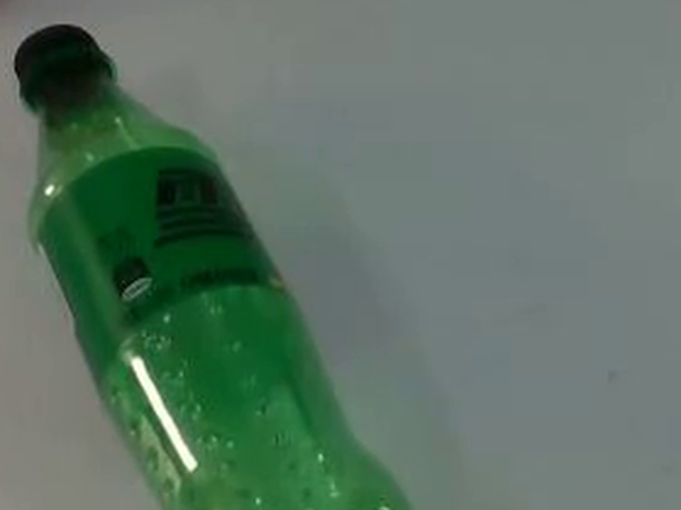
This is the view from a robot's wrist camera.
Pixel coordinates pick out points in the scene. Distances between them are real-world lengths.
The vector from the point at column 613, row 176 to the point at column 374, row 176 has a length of 83 millimetres.
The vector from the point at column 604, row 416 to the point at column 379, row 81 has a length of 162 millimetres.
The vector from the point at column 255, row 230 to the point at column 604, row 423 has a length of 121 millimetres.
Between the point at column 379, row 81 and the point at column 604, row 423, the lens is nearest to the point at column 604, row 423.
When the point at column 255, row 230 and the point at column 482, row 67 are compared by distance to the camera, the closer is the point at column 255, row 230.
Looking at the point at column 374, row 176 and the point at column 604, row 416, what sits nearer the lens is the point at column 604, row 416.
